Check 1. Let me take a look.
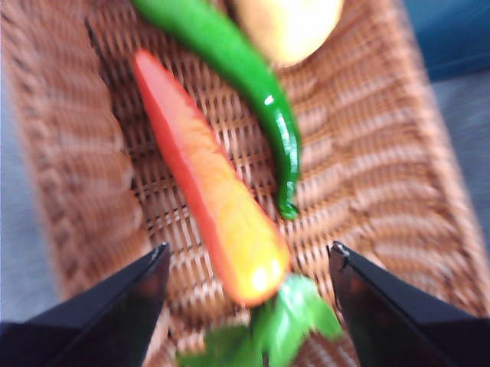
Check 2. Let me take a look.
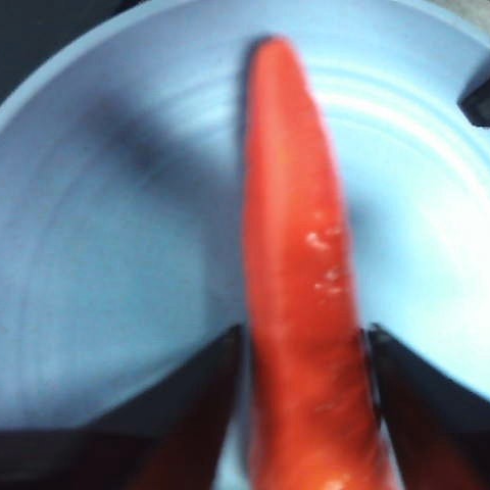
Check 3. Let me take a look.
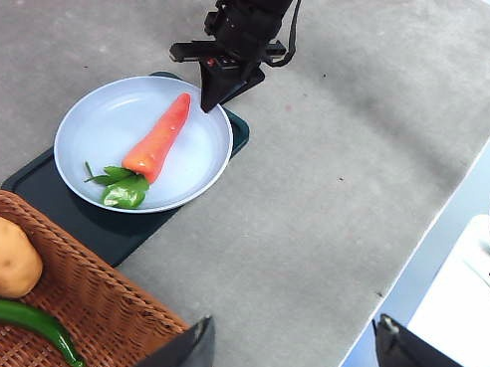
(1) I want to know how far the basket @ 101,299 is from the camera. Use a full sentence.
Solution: The basket @ 101,299 appears at a camera distance of 42.5 cm.
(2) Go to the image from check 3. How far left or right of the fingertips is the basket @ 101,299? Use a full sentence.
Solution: To line the gripper up with the basket @ 101,299, it needs to move 18.3 cm to the left.
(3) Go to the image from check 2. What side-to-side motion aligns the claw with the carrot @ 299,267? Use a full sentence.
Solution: Taken left-right from the claw, the carrot @ 299,267 is located 0.2 cm to the left.
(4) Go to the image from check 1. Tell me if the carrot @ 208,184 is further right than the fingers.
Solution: nope
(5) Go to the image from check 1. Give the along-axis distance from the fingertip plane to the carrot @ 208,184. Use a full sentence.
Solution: For the fingertips to be even with the carrot @ 208,184, the arm must advance 5.0 cm.
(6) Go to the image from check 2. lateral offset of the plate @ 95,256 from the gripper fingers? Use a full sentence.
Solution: The left/right gap between the gripper fingers and the plate @ 95,256 measures 6.2 cm to the left.
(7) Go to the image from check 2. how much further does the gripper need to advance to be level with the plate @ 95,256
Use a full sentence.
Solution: Ignoring sideways offset, the plate @ 95,256 is ahead of the fingertips along the approach axis by 1.2 cm.
